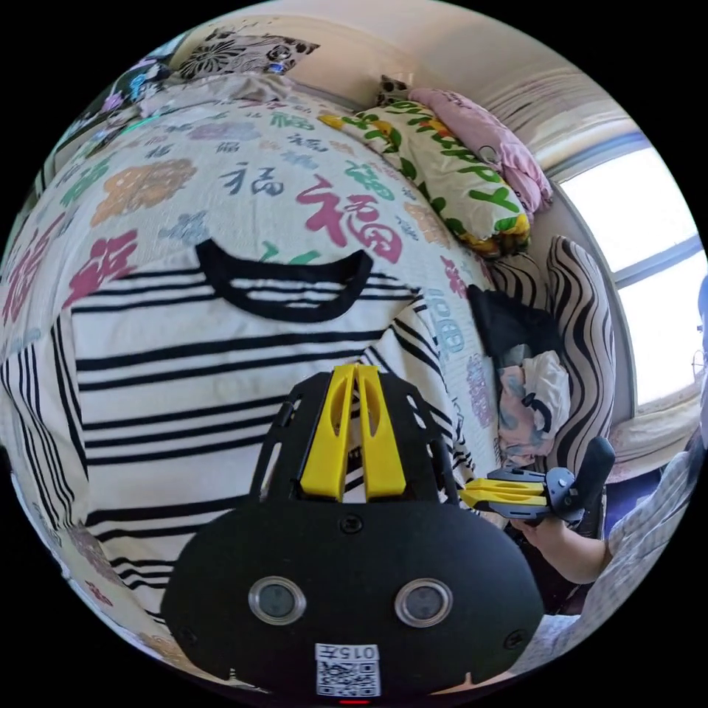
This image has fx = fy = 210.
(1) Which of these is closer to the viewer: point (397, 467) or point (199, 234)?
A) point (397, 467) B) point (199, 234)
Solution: A) point (397, 467)
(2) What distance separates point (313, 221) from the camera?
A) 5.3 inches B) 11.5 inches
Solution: B) 11.5 inches
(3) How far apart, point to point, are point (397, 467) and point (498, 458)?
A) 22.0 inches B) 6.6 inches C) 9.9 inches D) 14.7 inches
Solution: A) 22.0 inches
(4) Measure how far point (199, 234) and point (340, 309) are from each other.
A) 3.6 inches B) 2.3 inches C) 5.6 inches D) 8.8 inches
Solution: D) 8.8 inches
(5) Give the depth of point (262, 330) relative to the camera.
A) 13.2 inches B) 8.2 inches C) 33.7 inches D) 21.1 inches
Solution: B) 8.2 inches
